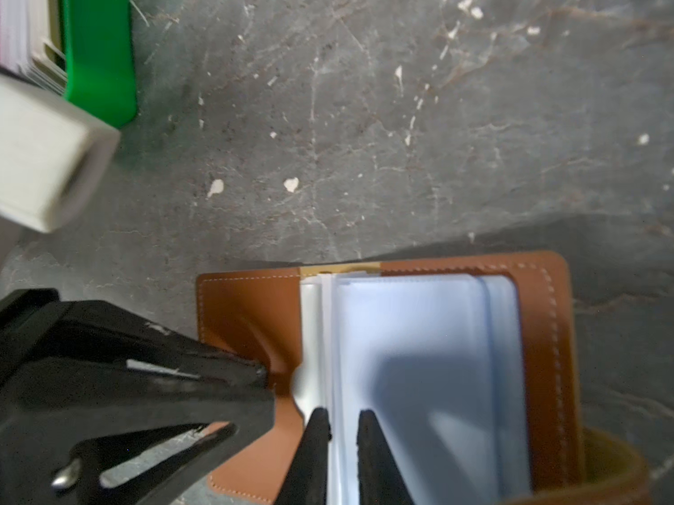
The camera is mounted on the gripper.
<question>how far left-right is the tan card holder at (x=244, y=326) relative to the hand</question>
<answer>left 4.6 centimetres</answer>
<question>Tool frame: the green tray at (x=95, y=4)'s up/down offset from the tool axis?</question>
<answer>up 13.3 centimetres</answer>
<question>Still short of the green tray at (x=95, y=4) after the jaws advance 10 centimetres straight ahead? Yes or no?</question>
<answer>yes</answer>
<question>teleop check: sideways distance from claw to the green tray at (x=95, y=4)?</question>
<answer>left 15.0 centimetres</answer>
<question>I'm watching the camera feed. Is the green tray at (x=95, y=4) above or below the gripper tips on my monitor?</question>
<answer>above</answer>
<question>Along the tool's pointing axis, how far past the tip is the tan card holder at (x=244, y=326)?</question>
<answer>5.4 centimetres</answer>
